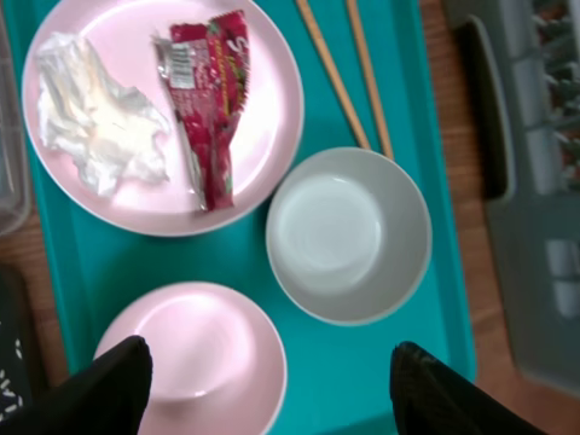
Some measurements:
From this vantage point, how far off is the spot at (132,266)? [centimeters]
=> 27.6 cm.
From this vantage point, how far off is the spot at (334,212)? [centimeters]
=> 31.2 cm.
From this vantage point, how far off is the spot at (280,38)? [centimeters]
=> 28.1 cm.
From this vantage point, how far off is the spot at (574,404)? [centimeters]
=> 37.5 cm.
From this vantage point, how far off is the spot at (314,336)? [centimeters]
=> 31.0 cm.
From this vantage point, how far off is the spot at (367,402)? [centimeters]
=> 32.0 cm.
